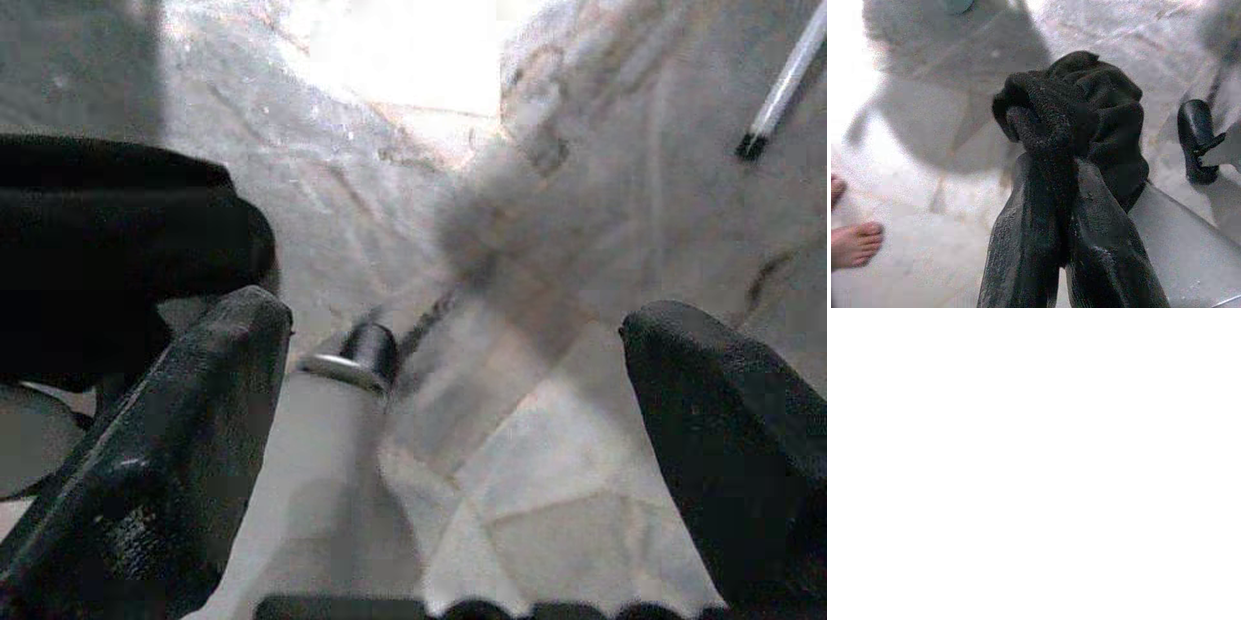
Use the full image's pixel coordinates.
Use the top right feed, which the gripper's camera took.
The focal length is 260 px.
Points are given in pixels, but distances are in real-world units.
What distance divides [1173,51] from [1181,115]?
146mm

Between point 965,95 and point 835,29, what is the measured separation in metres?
0.350

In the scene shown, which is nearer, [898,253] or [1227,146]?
[1227,146]

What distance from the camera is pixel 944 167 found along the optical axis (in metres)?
0.625

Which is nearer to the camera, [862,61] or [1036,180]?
[1036,180]

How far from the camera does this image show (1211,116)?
1.890ft

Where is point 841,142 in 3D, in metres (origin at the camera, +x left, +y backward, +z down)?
(0.482, -0.632, -0.025)

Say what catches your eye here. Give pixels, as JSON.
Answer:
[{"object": "bunched black cloth", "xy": [1100, 109]}]

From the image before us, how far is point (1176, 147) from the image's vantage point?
0.600 m

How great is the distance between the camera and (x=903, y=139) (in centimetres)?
62.8

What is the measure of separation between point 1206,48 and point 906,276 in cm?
89.9

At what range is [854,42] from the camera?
24.22 inches

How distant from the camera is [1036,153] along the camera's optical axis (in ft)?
0.220

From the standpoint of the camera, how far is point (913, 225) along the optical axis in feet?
2.105

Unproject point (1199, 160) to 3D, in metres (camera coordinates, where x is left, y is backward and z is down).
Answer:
(-0.360, -0.573, 0.016)

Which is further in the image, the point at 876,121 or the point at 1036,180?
the point at 876,121

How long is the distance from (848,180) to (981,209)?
1.119ft

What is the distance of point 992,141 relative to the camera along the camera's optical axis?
614 millimetres
